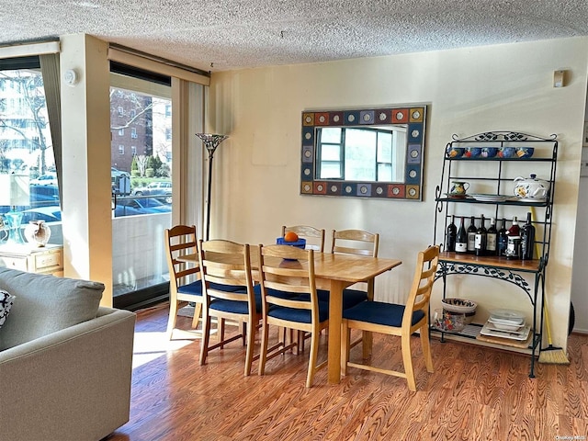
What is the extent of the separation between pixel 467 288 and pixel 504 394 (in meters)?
1.18

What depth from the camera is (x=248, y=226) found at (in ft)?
17.1

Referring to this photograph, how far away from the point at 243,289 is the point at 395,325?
123 centimetres

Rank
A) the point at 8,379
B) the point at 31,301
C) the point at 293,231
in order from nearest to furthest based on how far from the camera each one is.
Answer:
the point at 8,379 → the point at 31,301 → the point at 293,231

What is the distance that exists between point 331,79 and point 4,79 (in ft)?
9.20

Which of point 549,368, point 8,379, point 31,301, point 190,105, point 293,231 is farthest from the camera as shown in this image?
point 190,105

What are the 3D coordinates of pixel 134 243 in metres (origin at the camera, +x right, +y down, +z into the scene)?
(-1.49, 0.22, 4.96)

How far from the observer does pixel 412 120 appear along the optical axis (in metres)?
4.38

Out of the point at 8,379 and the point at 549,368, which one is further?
the point at 549,368

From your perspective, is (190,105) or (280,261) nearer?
(280,261)

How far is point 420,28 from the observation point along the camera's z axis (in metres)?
3.60

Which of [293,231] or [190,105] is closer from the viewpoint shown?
[293,231]

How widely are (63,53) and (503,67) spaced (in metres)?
3.36

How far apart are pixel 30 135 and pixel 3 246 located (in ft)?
3.19

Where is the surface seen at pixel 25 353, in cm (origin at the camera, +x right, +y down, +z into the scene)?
(-108, 53, 213)

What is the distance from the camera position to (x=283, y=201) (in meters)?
5.04

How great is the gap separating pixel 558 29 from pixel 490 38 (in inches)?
17.7

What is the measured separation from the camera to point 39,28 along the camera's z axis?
3.80 meters

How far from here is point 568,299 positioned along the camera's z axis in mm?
3955

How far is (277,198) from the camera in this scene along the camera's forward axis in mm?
5062

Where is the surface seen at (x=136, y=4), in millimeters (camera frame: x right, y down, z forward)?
(-954, -1310, 3211)

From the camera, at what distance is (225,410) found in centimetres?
299

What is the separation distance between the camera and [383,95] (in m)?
4.52
